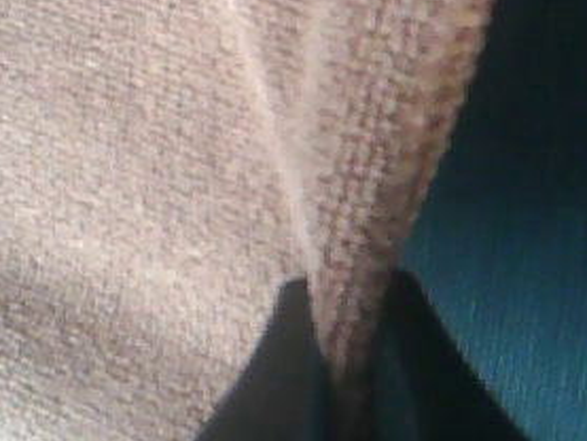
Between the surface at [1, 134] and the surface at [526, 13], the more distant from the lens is the surface at [1, 134].
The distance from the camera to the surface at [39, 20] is six inches.
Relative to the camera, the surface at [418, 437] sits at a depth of three inches.
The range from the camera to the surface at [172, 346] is six inches.
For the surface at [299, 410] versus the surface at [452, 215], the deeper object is the surface at [452, 215].
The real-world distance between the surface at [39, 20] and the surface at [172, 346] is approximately two inches.
